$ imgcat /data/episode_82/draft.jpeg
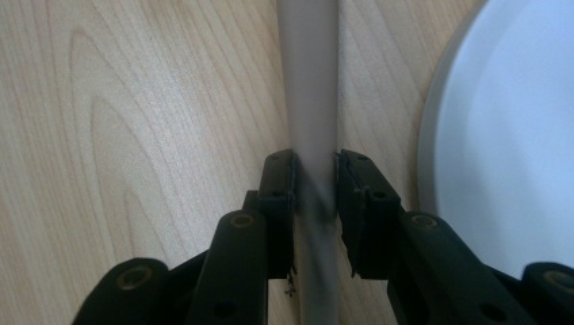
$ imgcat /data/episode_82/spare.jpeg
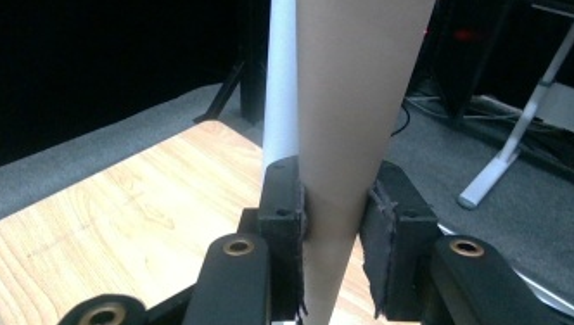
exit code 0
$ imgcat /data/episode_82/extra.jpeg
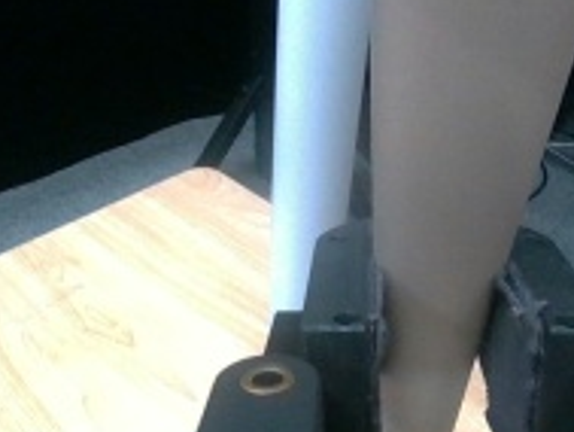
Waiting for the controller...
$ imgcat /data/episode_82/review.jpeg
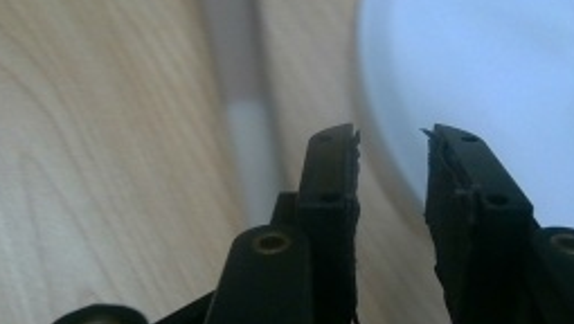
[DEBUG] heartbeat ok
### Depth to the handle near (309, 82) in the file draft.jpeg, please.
0.088 m.

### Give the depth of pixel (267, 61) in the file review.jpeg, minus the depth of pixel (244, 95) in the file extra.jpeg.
-1.408 m.

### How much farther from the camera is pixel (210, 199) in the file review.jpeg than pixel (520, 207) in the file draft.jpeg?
0.061 m.

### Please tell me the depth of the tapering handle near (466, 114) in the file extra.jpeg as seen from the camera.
0.069 m.

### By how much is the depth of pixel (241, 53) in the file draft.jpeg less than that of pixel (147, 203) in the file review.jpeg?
0.048 m.

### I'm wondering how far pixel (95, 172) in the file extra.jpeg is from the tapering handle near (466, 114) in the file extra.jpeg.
1.755 m.

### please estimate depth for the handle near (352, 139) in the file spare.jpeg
0.076 m.

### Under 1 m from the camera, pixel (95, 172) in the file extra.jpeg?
No.

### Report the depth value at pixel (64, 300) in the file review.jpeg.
0.163 m.

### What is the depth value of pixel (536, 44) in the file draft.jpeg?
0.115 m.

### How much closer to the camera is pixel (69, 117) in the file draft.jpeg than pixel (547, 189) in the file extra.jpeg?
1.636 m.

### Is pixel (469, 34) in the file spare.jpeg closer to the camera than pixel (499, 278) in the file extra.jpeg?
No.

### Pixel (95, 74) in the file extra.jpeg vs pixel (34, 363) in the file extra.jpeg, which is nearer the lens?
Pixel (34, 363) in the file extra.jpeg.

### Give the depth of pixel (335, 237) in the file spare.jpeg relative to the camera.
0.095 m.

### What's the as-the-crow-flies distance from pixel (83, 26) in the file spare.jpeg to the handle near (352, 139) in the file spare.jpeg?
1.413 m.

